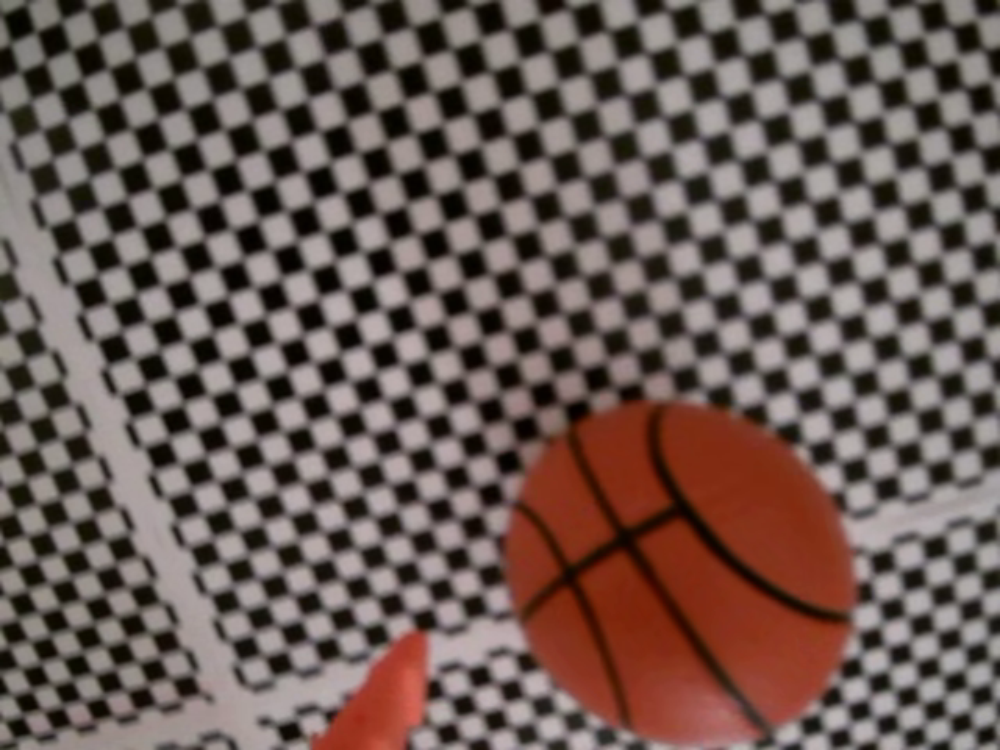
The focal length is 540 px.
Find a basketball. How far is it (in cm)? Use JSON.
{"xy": [682, 578], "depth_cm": 9.4}
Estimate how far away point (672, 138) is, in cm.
13.6
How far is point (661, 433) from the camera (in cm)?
10.5
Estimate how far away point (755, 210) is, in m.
0.138
